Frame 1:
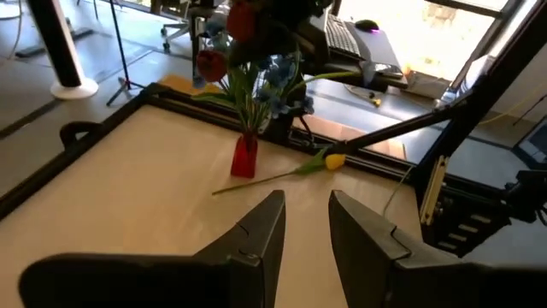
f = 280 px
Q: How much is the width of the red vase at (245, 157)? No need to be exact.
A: 0.04 m
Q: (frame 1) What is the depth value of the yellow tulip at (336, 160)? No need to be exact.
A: 0.67 m
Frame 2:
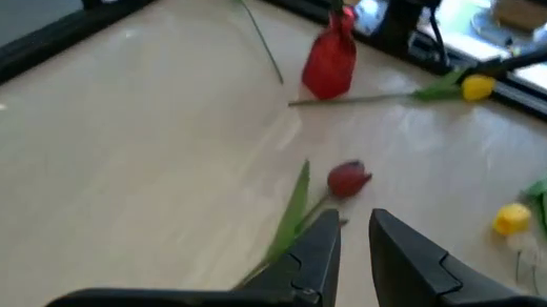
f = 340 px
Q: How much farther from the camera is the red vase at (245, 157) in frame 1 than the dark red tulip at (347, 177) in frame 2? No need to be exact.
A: 0.20 m
